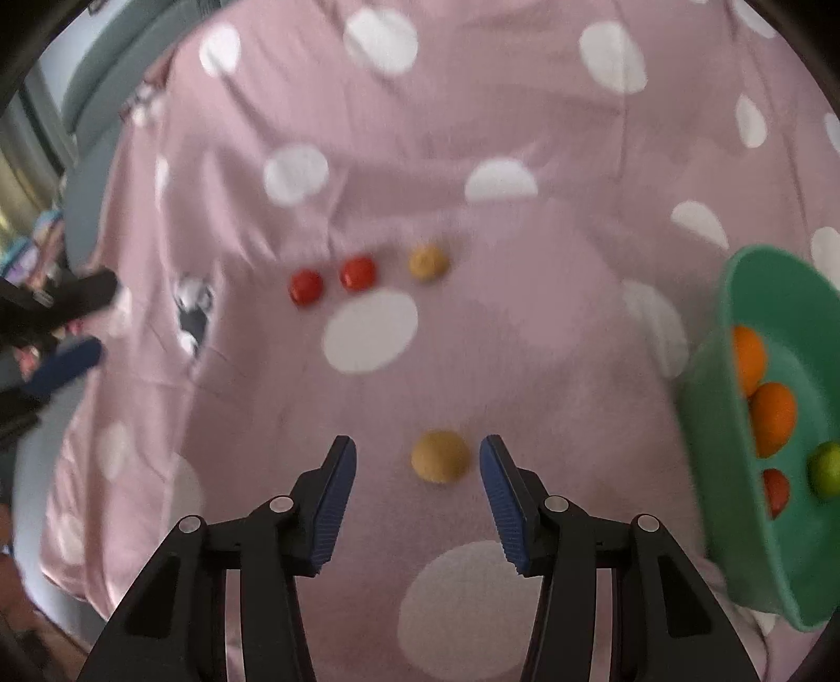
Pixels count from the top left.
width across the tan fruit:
1.1 inches
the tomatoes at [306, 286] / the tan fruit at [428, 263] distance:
3.8 inches
